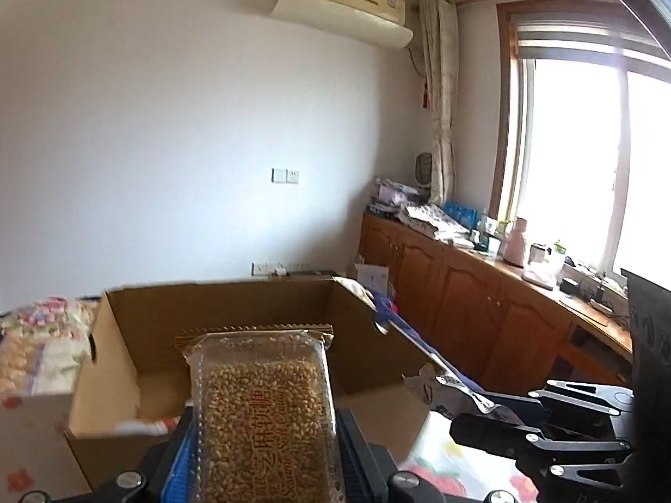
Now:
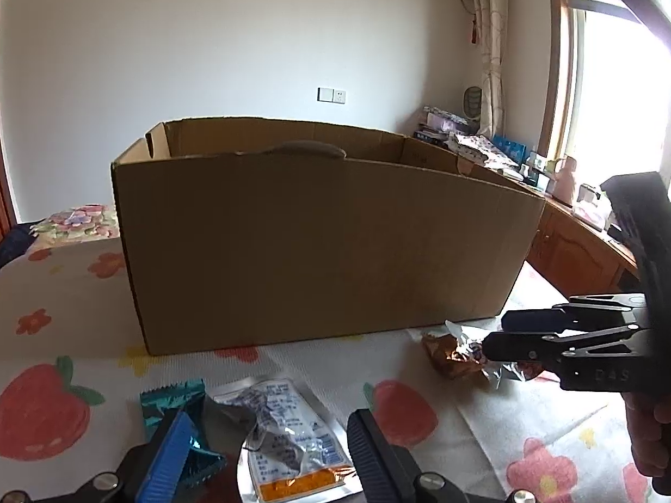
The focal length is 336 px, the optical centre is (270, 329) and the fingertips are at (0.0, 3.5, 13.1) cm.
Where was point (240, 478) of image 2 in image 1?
out of view
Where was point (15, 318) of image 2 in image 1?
[3, 474]
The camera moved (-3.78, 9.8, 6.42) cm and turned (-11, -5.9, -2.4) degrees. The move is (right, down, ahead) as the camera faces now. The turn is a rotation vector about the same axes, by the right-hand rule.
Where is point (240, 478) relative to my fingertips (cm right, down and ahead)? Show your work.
In image 1: out of view, so can't triangulate
Depth by eye ≈ 13.2 cm
Right of the camera ≈ -1.3 cm
Down from the camera ≈ 6.3 cm
Offset = (right, down, depth) - fingertips = (-1.3, 6.3, 13.2) - (0.0, 3.5, 13.1) = (-1.3, 2.8, 0.1) cm
Between the fingers? no
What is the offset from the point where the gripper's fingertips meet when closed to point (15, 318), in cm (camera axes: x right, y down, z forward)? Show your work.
In image 1: (3, 474)
Lens distortion: too large to triangulate
Depth by eye ≈ 22.4 cm
Right of the camera ≈ -21.7 cm
Down from the camera ≈ -0.9 cm
Offset = (right, down, depth) - fingertips = (-21.7, -0.9, 22.4) - (0.0, 3.5, 13.1) = (-21.7, -4.4, 9.3) cm
Between the fingers? no
